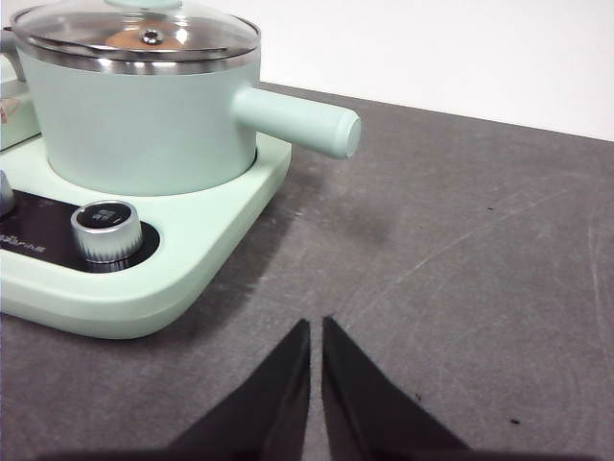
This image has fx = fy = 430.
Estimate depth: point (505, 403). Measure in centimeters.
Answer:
25.0 centimeters
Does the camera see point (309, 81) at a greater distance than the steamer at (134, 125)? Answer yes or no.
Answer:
yes
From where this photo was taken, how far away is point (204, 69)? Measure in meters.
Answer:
0.262 meters
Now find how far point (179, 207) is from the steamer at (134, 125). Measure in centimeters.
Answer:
5.7 centimeters
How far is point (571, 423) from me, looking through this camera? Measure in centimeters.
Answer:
24.3 centimeters
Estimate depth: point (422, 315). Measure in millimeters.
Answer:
303 millimeters
